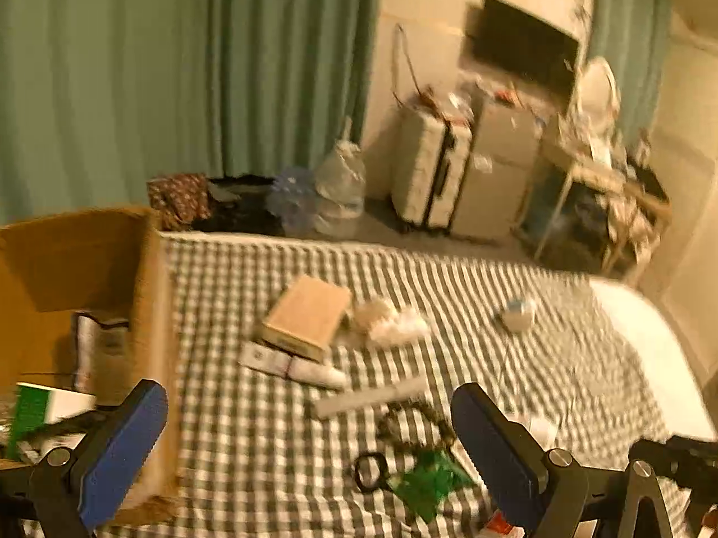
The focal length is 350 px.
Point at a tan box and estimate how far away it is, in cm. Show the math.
Location: (301, 325)
Endpoints: (276, 303), (337, 328)
Span in the image = sqrt((337 - 276)**2 + (328 - 303)**2) = 66 px
True span ~ 7.4 cm
Distance from the camera = focal length * true span / span in the image = 350 * 7.4 / 66 = 39.2 cm
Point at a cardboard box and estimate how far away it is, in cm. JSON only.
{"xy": [30, 267], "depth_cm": 31.5}
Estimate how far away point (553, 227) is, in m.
1.591
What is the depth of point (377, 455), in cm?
29.0
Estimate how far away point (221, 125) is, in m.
1.752
